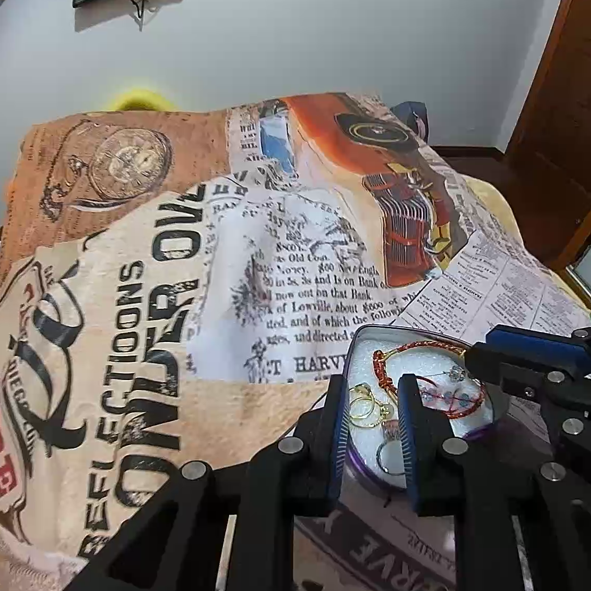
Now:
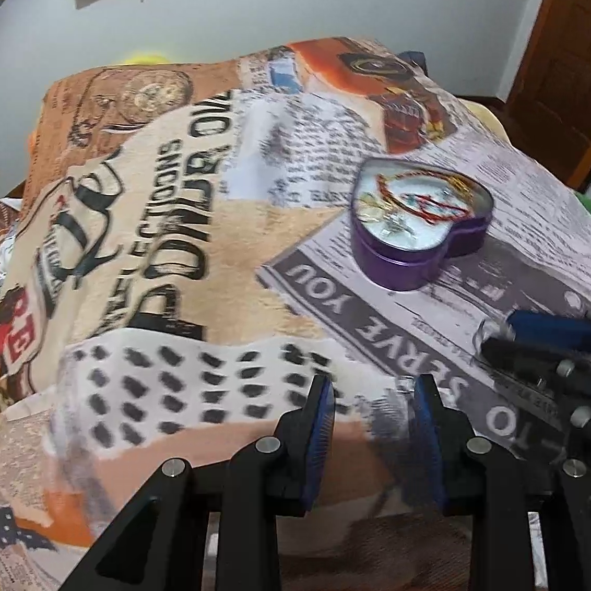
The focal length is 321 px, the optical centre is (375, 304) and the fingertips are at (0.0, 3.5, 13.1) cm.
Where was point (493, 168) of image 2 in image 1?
[509, 306]
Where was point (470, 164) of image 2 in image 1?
[483, 303]
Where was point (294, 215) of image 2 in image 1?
[275, 396]
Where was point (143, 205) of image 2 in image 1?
[105, 358]
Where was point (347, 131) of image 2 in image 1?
[339, 260]
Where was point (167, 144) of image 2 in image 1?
[128, 266]
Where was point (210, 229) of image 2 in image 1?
[179, 426]
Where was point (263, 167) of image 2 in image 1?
[236, 334]
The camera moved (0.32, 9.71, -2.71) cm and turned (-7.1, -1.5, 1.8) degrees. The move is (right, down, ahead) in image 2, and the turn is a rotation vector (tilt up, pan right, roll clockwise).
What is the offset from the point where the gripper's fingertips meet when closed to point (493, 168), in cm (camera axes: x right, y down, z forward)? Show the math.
Same point in image 1: (509, 306)
Lens distortion: too large to triangulate
Depth ≈ 27.6 cm
Right of the camera ≈ 11.4 cm
Down from the camera ≈ -13.1 cm
From the fingertips = (right, down, depth) − fingertips = (11.4, -13.1, 27.6) − (0.0, 3.5, 13.1) = (11.4, -16.6, 14.5) cm
If I closed now, would that point be between the fingertips? no
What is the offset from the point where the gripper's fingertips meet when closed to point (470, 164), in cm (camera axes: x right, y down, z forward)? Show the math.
Same point in image 1: (483, 303)
Lens distortion: too large to triangulate
Depth ≈ 27.5 cm
Right of the camera ≈ 9.0 cm
Down from the camera ≈ -13.4 cm
From the fingertips = (right, down, depth) − fingertips = (9.0, -13.4, 27.5) − (0.0, 3.5, 13.1) = (9.0, -16.9, 14.4) cm
If I closed now, would that point be between the fingertips? no
